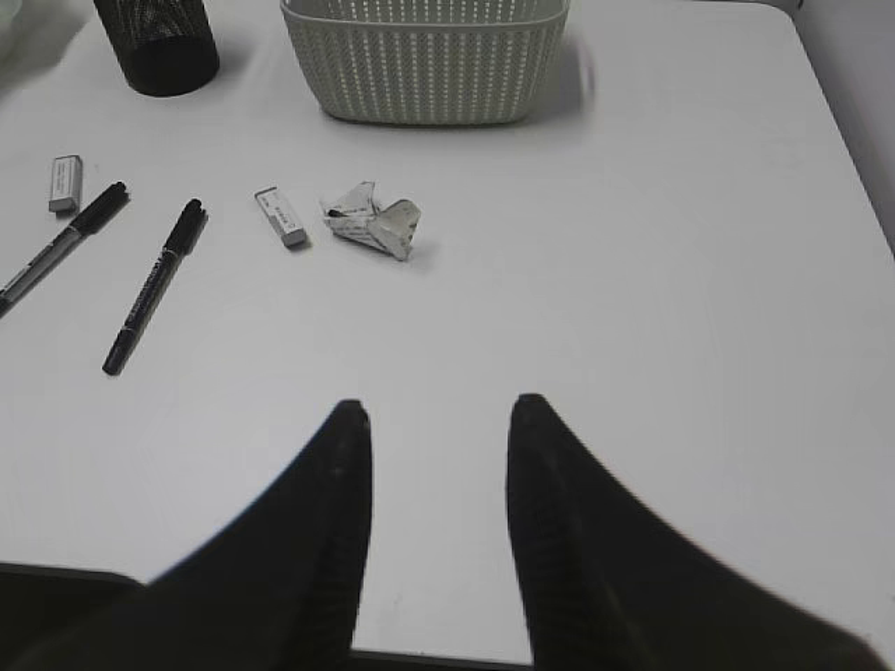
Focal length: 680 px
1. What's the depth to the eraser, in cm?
46.1 cm.
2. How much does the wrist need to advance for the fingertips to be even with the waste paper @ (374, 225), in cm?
32.6 cm.
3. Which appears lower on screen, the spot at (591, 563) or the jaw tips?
The spot at (591, 563).
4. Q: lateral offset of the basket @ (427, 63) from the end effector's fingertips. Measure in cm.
Left 0.4 cm.
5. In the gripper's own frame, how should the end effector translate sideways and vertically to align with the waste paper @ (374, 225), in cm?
Left 3.9 cm; down 6.0 cm.
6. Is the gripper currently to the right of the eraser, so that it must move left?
Yes.
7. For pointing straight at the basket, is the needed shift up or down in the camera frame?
Up.
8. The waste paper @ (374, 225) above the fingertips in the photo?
Yes.
